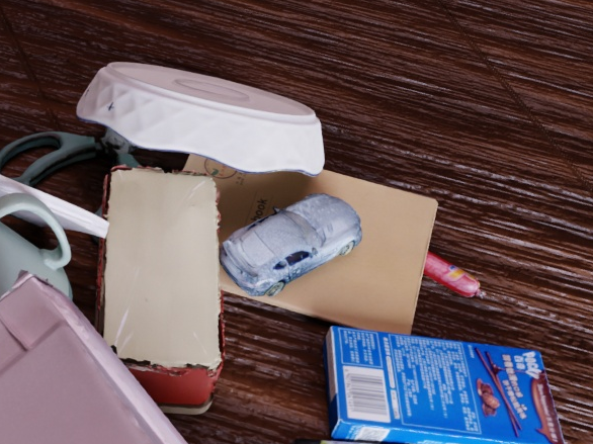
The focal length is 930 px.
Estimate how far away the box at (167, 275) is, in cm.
64.3
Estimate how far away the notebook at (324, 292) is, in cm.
73.7
